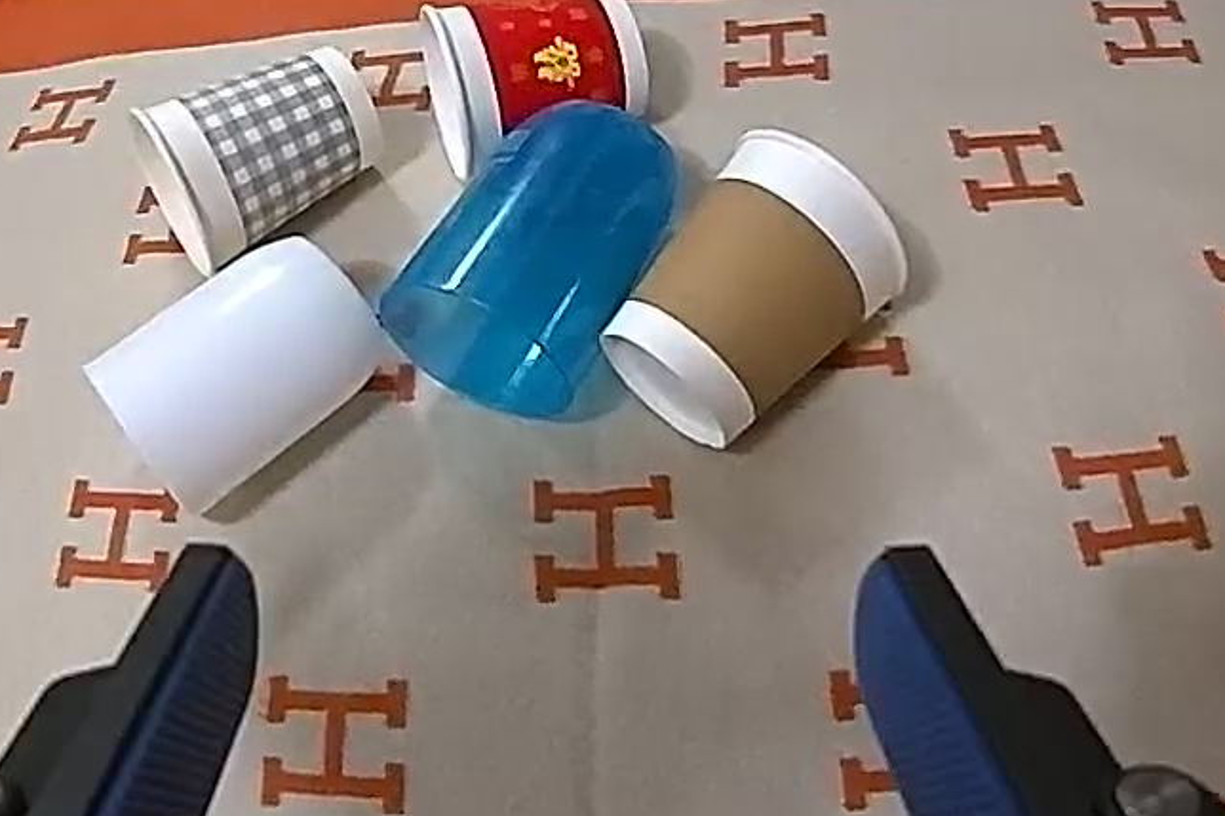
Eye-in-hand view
[request] Suppose the brown paper cup near (788, 250) stays put and the white plastic cup near (269, 345) is blown away from it. Would the white plastic cup near (269, 345) drift to the right in the photo?
A. yes
B. no
[reply] B
[request] If I pad the canvas so the white plastic cup near (269, 345) ends up centred, which side needs no padding, right or left?
A. left
B. right
[reply] B
